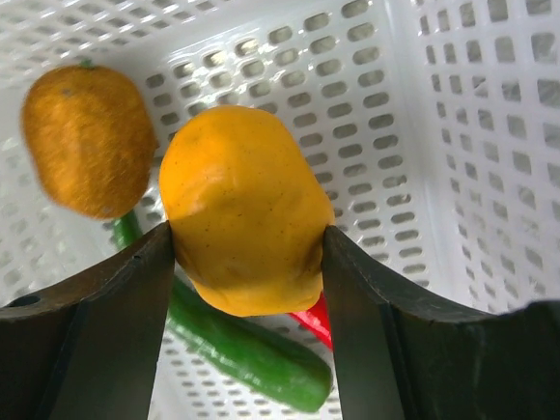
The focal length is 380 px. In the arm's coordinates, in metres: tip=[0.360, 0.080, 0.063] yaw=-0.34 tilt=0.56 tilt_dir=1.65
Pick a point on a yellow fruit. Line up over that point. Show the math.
Yellow fruit: pixel (250, 211)
Where the gripper would land: (247, 233)
Gap right in the image ~ 0.006 m
Gap up in the image ~ 0.019 m
Image right, in the arm's axes = (cos(yaw), sin(yaw)) = (cos(-0.34), sin(-0.34)) = (0.943, -0.333)
Image up, in the arm's axes = (-sin(yaw), cos(yaw)) = (0.333, 0.943)
Move = gap right * image right + gap up * image up = 0.006 * (0.943, -0.333) + 0.019 * (0.333, 0.943) = (0.012, 0.016) m
Target = tip + move = (0.360, 0.080) + (0.012, 0.016) = (0.372, 0.096) m
Distance to move = sqrt(0.012**2 + 0.016**2) = 0.02000 m
Lined up before moving (within 0.02 m)? 0.02000 >= 0.02, so no
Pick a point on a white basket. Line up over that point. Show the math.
White basket: pixel (411, 72)
Where the gripper would land: (247, 233)
Gap right in the image ~ 0.057 m
Gap up in the image ~ 0.058 m
Image right, in the arm's axes = (cos(yaw), sin(yaw)) = (cos(-0.34), sin(-0.34)) = (0.943, -0.333)
Image up, in the arm's axes = (-sin(yaw), cos(yaw)) = (0.333, 0.943)
Move = gap right * image right + gap up * image up = 0.057 * (0.943, -0.333) + 0.058 * (0.333, 0.943) = (0.073, 0.036) m
Target = tip + move = (0.360, 0.080) + (0.073, 0.036) = (0.433, 0.116) m
Distance to move = sqrt(0.073**2 + 0.036**2) = 0.081 m
Lined up before moving (within 0.02 m)? 0.081 >= 0.02, so no
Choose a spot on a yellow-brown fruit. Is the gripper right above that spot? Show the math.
Yellow-brown fruit: pixel (87, 127)
Where the gripper would land: (247, 233)
Gap right in the image ~ -0.066 m
Gap up in the image ~ 0.039 m
Image right, in the arm's axes = (cos(yaw), sin(yaw)) = (cos(-0.34), sin(-0.34)) = (0.943, -0.333)
Image up, in the arm's axes = (-sin(yaw), cos(yaw)) = (0.333, 0.943)
Move = gap right * image right + gap up * image up = -0.066 * (0.943, -0.333) + 0.039 * (0.333, 0.943) = (-0.049, 0.059) m
Target = tip + move = (0.360, 0.080) + (-0.049, 0.059) = (0.311, 0.139) m
Distance to move = sqrt((-0.049)**2 + 0.059**2) = 0.077 m
Lined up (within 0.02 m)? 0.077 >= 0.02, so no
